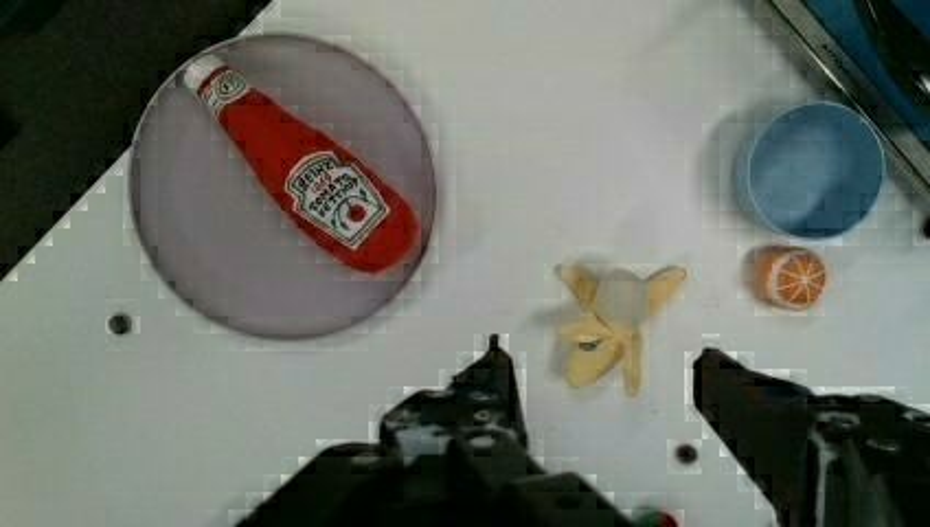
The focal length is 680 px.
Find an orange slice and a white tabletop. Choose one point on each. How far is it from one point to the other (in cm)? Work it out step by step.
Orange slice: pixel (792, 275), depth ~ 54.4 cm
White tabletop: pixel (494, 141), depth ~ 55.6 cm
Gap in the image plane ~ 26.2 cm
Depth gap = 55.6 - 54.4 = 1.2 cm
Straight-line distance = sqrt(gap in the image plane**2 + depth gap**2) = sqrt(26.2**2 + 1.2**2) = 26.2 cm
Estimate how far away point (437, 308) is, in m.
0.56
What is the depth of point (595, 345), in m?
0.56
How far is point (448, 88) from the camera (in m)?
0.55
